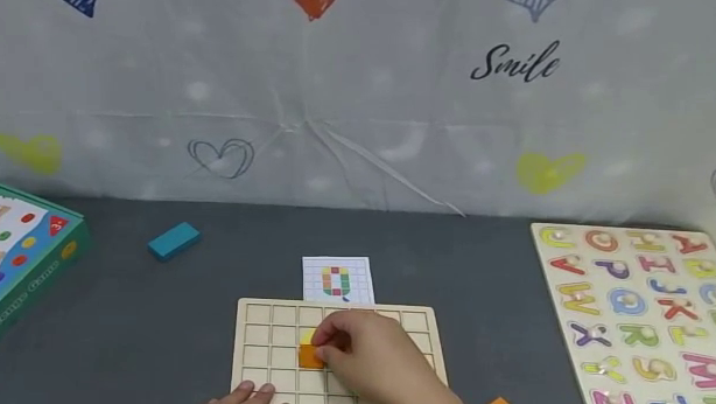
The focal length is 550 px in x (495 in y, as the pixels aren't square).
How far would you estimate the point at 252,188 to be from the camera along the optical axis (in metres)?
0.722

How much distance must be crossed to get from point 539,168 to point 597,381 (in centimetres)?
28.0

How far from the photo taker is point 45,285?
1.902ft

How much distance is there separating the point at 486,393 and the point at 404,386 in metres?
0.156

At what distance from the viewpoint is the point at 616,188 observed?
2.501 feet

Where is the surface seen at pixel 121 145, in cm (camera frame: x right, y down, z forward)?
(-28.3, -7.8, 64.7)

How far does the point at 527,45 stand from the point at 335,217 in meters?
0.302

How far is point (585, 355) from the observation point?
62.0cm

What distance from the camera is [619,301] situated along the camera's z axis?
0.679 meters

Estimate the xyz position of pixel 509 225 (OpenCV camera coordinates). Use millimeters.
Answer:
(194, 36, 775)

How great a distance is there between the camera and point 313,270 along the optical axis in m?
0.656

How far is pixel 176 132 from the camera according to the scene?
643 mm

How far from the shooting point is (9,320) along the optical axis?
0.536 meters

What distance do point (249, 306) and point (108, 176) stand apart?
0.270 meters

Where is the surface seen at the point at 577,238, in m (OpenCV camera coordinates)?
(0.268, 0.053, 0.749)

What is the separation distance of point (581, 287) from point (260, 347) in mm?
383

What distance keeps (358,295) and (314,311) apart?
0.057 m

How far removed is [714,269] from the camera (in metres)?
0.737
